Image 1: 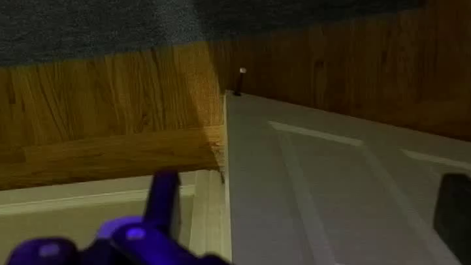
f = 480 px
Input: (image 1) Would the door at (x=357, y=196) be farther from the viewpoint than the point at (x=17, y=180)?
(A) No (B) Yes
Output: (A) No
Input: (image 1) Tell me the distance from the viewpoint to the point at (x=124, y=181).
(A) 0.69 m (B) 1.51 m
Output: (B) 1.51 m
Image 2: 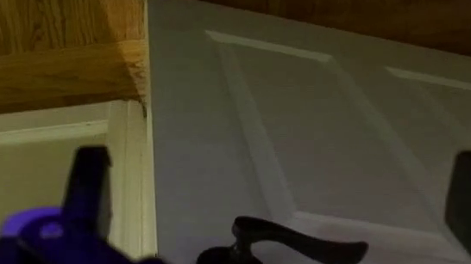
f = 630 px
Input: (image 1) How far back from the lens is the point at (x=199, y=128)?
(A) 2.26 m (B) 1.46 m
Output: (B) 1.46 m
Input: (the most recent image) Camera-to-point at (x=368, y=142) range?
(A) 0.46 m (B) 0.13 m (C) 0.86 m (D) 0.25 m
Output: (C) 0.86 m
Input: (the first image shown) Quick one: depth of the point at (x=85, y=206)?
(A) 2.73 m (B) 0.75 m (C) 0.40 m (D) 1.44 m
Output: (D) 1.44 m
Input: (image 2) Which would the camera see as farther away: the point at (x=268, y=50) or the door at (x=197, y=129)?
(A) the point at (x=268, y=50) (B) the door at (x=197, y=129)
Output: (A) the point at (x=268, y=50)
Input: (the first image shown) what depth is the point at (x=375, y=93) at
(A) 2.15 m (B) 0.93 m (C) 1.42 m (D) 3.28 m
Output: (C) 1.42 m
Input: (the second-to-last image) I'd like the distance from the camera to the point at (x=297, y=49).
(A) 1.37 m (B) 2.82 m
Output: (A) 1.37 m
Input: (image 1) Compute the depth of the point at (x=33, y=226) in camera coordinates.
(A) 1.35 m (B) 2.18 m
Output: (A) 1.35 m
